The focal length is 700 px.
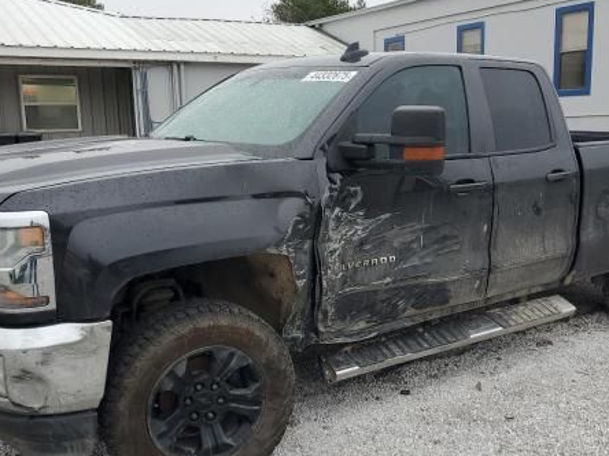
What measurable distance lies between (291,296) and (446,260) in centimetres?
96

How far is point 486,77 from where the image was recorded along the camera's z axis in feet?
13.5

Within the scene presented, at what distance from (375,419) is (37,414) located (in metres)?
1.70

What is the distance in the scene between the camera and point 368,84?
139 inches

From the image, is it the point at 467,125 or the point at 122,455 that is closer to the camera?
the point at 122,455

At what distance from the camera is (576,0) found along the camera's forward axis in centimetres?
1258

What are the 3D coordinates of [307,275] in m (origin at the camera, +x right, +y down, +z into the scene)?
(0.02, 0.22, 3.18)

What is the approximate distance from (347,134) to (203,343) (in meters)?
1.23

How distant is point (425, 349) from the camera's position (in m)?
3.80

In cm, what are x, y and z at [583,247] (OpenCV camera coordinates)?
(181, 12, 446)

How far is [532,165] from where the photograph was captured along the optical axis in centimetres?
410

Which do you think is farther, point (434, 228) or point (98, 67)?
point (98, 67)

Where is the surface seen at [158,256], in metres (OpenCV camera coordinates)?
(-0.56, 0.11, 2.69)

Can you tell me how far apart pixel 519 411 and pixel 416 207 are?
122cm

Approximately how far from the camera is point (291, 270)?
10.3 feet

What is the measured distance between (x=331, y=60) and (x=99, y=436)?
7.65 feet

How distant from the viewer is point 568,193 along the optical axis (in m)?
4.30

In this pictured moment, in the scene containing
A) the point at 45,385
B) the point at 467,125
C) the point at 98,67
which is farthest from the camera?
the point at 98,67

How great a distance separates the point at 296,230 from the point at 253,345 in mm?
541

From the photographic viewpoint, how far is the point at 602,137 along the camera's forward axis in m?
5.60

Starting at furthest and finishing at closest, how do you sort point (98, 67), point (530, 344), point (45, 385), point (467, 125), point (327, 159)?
point (98, 67), point (530, 344), point (467, 125), point (327, 159), point (45, 385)

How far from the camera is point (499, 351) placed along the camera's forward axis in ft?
15.1

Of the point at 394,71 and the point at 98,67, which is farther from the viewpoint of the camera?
the point at 98,67
